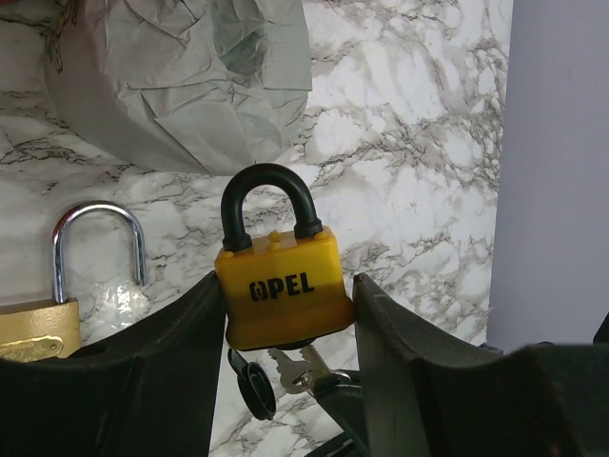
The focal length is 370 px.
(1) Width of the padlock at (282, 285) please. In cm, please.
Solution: 4.2 cm
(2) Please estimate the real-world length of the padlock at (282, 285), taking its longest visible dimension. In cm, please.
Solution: 6.3 cm
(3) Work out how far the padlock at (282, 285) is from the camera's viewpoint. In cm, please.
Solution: 12.7 cm
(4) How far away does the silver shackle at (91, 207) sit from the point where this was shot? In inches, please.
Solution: 9.0 in
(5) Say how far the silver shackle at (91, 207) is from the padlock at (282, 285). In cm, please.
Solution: 16.4 cm
